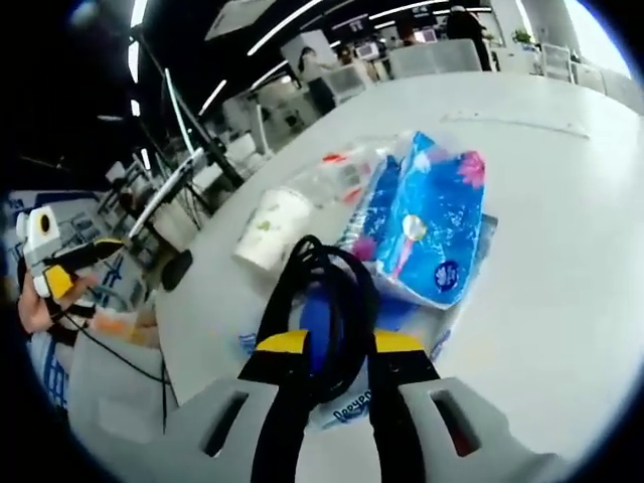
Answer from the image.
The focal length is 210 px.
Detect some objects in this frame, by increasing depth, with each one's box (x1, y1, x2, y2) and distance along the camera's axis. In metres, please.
- blue plastic package: [375, 133, 485, 308], 0.127 m
- white paper cup: [234, 188, 315, 272], 0.198 m
- clear plastic bag: [284, 146, 379, 208], 0.221 m
- white office chair: [323, 64, 367, 105], 1.938 m

